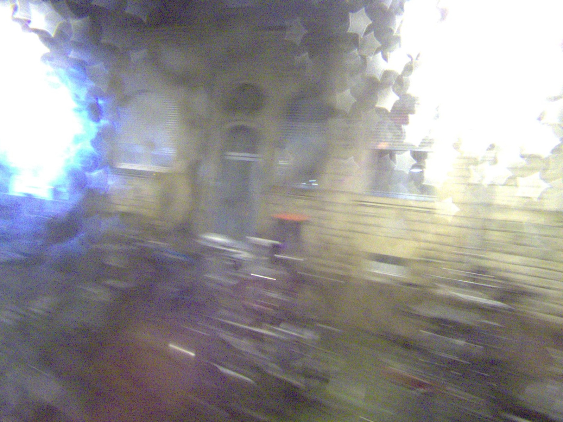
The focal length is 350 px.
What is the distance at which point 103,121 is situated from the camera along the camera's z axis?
17.9 feet

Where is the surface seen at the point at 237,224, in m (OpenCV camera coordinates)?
(-1.09, 0.33, 8.82)

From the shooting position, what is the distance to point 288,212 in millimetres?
7591

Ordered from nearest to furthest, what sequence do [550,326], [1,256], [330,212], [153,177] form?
[550,326], [1,256], [330,212], [153,177]

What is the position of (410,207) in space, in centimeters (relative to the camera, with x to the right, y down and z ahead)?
(247, -6, 647)

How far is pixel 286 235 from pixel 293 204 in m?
0.92

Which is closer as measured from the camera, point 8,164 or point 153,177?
point 153,177

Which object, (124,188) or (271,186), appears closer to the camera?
(271,186)

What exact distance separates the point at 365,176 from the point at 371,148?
1.88ft

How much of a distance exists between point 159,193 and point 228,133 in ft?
7.48

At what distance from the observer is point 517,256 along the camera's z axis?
538cm

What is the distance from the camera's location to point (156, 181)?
9.02 meters

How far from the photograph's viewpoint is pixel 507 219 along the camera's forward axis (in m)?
5.50

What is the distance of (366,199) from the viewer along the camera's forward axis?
22.4 feet

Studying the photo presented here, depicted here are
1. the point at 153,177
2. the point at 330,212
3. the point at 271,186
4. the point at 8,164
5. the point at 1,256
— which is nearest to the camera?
the point at 1,256

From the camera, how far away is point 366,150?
23.1 feet

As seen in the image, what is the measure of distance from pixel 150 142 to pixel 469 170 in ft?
25.2

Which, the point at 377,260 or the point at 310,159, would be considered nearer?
the point at 377,260

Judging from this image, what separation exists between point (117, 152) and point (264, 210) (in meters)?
4.78

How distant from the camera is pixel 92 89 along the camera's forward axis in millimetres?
5298

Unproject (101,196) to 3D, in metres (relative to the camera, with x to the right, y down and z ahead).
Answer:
(-2.73, -0.21, 5.48)

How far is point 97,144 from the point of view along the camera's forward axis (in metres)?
5.40

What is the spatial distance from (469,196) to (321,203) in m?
2.85
